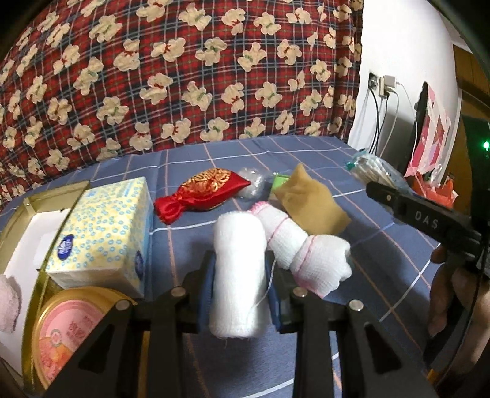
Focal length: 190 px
**Please provide the camera-relative position of the tan sponge as an (x, y, z) triple in cm, using the convention x right, y down, z forward.**
(5.7, -0.4, 14.5)

**Estimate the offset from the camera to the red satin pouch in cm, expressed along x right, y down, z forward.**
(-4.2, -2.1, 21.9)

